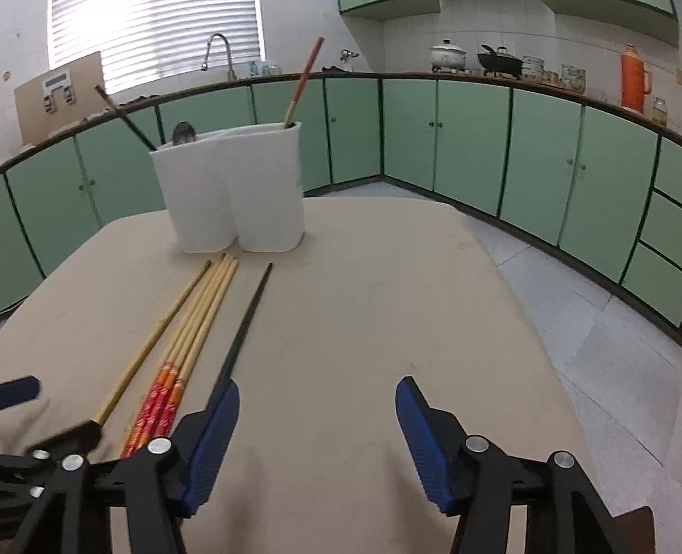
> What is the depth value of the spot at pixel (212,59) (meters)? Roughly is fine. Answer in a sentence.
It's 1.6m away.
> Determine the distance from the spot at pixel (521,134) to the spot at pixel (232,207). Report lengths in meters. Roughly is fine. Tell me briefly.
Roughly 1.5m in a straight line.
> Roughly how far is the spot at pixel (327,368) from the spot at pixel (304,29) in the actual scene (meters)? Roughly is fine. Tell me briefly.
2.6m or so.
